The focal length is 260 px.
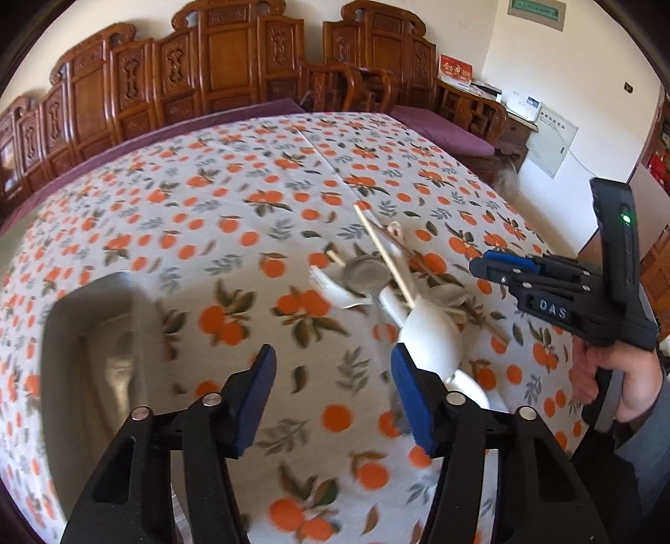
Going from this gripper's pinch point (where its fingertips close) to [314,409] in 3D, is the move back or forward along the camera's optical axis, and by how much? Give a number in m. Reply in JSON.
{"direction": "forward", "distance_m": 0.036}

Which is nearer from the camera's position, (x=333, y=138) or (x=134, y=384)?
(x=134, y=384)

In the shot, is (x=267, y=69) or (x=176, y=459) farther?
(x=267, y=69)

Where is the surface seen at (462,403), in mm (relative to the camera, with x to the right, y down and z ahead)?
(42, 39, 70)

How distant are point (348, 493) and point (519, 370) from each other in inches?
7.49

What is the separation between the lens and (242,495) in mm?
121

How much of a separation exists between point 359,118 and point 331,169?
318 mm

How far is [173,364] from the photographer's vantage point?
0.170 metres

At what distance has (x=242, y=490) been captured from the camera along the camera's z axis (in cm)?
12.3

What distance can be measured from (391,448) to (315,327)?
113 mm

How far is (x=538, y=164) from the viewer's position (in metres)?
1.163

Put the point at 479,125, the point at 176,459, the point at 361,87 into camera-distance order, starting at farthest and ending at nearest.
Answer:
the point at 479,125, the point at 361,87, the point at 176,459

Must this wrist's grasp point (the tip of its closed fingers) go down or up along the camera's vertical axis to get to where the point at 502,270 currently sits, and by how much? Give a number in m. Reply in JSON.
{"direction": "up", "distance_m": 0.047}

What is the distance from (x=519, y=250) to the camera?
1.004 feet

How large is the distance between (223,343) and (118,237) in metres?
0.229

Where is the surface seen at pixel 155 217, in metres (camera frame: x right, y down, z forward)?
(-0.234, -0.088, 0.270)

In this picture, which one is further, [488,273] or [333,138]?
[333,138]

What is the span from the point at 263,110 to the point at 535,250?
1053 millimetres

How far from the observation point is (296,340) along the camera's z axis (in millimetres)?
198

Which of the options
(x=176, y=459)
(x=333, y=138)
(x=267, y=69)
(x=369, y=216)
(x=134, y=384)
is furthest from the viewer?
(x=267, y=69)

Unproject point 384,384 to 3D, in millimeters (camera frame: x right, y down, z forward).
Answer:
(38, 75, 182)

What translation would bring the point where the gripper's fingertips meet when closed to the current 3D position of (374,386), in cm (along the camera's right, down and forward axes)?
(3.0, 4.1, 5.1)

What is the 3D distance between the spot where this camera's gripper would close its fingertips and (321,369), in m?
0.063

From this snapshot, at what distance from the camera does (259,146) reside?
40.1 cm

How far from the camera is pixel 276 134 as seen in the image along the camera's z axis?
441 millimetres

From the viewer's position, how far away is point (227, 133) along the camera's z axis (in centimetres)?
44.1

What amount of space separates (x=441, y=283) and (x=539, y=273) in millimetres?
104
